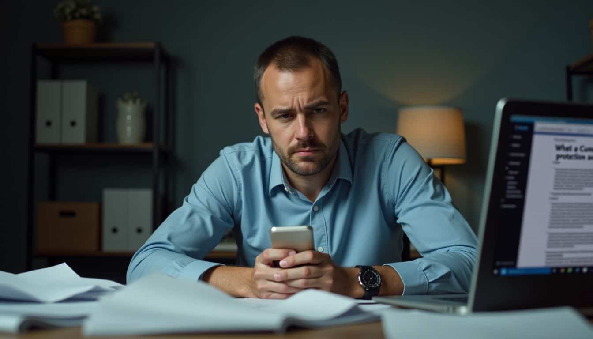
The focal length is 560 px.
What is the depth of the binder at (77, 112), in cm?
301.8
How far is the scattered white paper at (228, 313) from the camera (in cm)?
64.0
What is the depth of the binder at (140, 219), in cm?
298.0
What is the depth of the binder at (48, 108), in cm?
301.4
